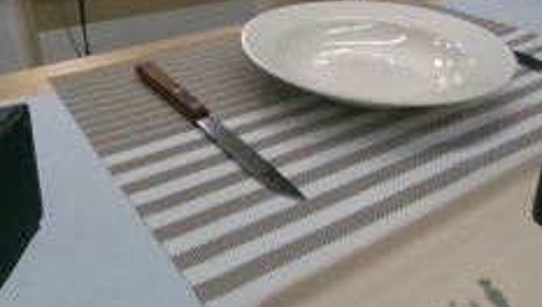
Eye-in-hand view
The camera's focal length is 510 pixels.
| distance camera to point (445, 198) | 30.5 centimeters |
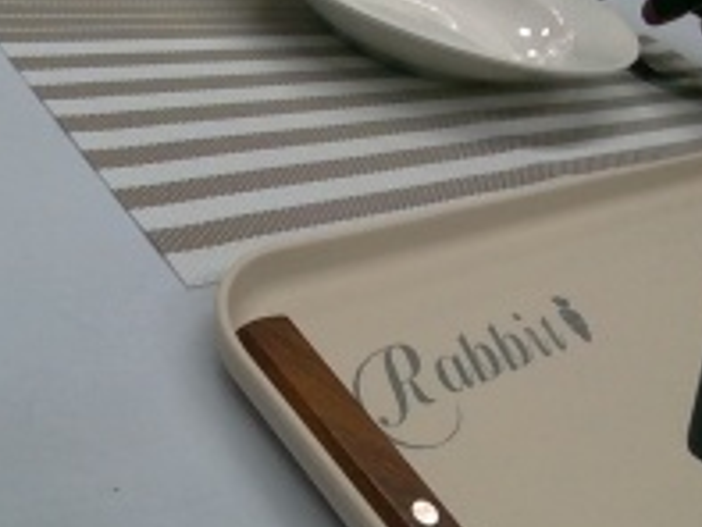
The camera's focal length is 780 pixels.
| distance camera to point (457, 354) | 22.7 centimeters |
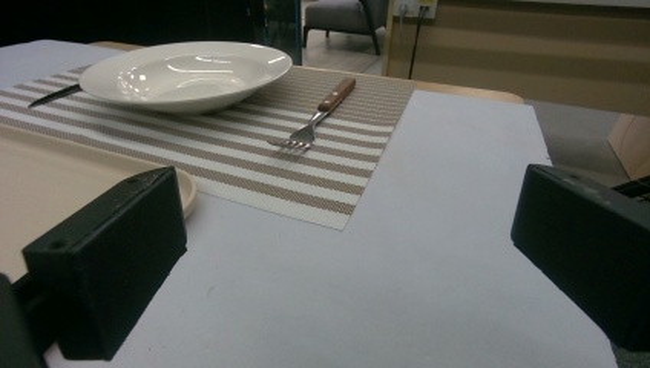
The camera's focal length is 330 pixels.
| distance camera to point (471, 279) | 17.2 centimeters |
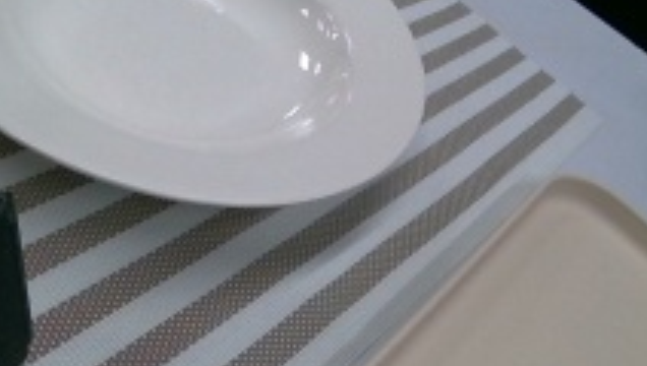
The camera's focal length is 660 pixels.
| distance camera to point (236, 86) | 28.6 centimeters |
